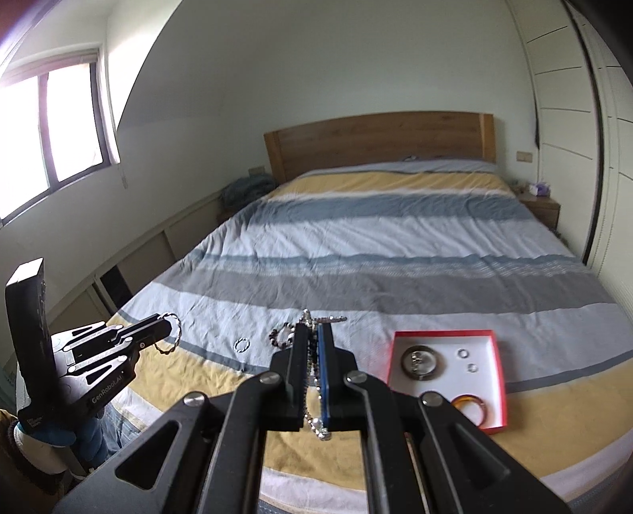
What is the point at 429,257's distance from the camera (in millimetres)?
696

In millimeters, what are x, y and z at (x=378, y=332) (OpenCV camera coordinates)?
(132, 158, 487)

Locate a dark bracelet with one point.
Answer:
[418, 361]

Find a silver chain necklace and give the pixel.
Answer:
(316, 422)

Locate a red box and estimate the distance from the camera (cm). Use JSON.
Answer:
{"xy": [501, 380], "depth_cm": 27.9}

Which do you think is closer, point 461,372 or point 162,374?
point 461,372

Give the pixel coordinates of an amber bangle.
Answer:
[472, 408]

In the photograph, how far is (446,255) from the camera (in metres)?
0.684

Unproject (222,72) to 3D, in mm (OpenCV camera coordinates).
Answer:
(-874, -1747, 1694)

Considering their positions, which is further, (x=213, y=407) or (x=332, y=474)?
(x=332, y=474)

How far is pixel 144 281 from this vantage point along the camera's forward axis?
4.419ft

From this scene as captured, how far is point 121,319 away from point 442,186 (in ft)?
5.504

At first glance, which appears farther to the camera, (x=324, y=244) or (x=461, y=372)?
(x=324, y=244)

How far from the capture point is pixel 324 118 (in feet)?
5.627

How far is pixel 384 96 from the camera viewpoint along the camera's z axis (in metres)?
1.499

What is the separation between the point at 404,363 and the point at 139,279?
1614mm

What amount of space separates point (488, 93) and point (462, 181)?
0.904 metres

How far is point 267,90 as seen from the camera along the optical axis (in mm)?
1710

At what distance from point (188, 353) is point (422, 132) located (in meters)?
1.880

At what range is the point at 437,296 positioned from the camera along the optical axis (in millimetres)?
541

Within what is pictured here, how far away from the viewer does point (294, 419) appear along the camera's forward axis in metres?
0.061
